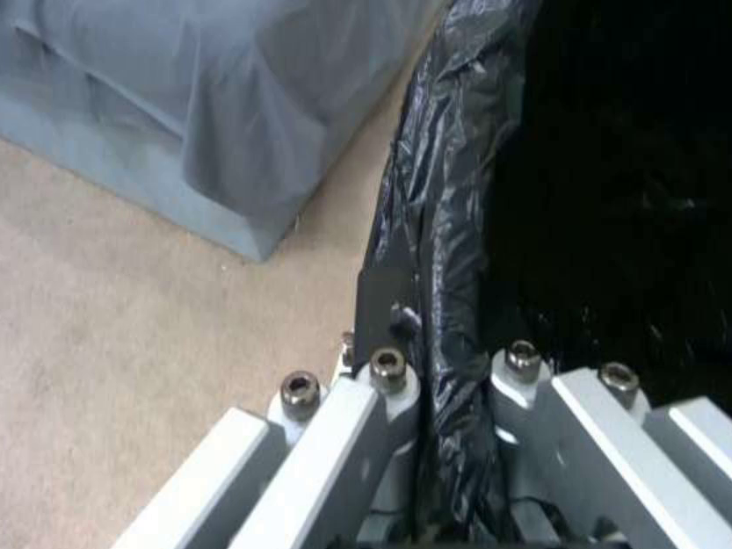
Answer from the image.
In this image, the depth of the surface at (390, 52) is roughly 71 centimetres.
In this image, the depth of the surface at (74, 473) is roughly 53 centimetres.
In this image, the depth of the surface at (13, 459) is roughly 55 centimetres.
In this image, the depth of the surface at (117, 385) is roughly 58 centimetres.
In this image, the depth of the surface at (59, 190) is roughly 84 centimetres.
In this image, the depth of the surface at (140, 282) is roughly 68 centimetres.
